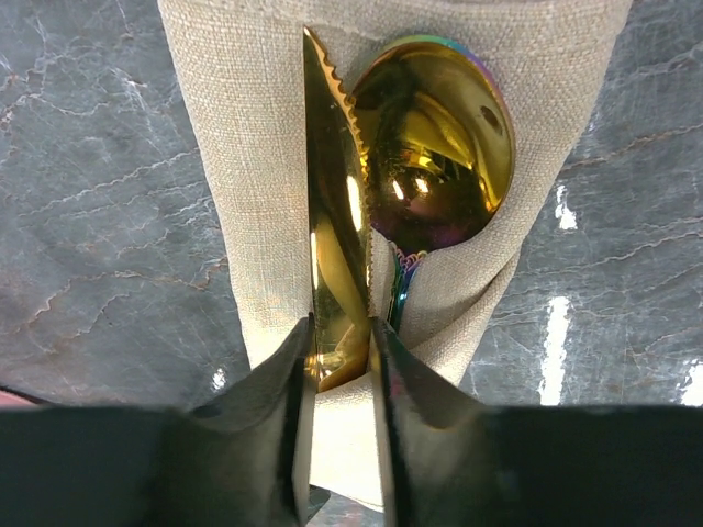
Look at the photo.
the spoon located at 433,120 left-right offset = 2.0 cm right
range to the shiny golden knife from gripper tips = 4.8 cm
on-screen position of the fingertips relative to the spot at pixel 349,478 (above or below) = above
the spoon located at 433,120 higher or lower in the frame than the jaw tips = higher
